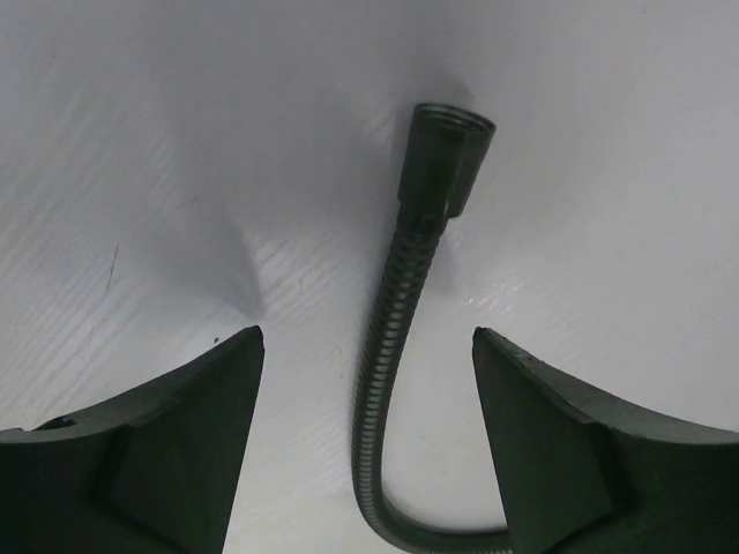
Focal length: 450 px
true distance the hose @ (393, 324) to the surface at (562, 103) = 3 inches
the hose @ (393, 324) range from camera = 6 inches
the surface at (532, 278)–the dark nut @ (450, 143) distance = 3 inches
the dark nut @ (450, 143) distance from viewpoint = 4 inches
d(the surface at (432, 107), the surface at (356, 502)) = 8 inches
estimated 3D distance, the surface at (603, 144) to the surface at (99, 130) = 6 inches
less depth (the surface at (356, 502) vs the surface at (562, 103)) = the surface at (562, 103)
